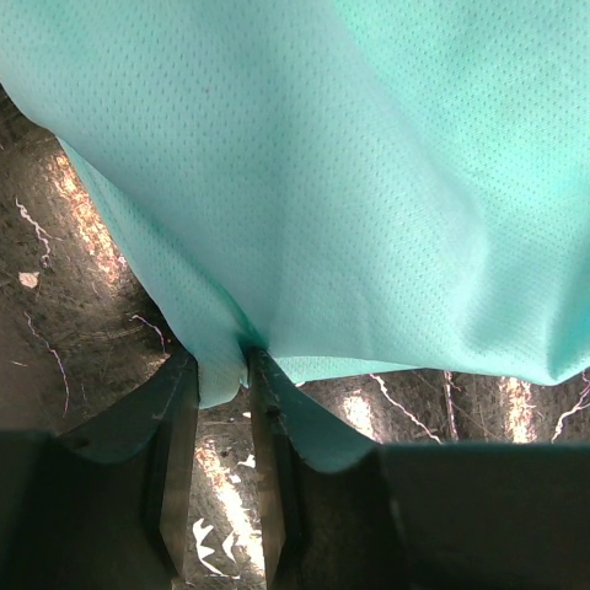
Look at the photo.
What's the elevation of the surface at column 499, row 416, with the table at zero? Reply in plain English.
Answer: Measured up from the table, the surface at column 499, row 416 is at 0.0 inches.
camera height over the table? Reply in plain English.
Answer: The camera is 5.2 inches above the table.
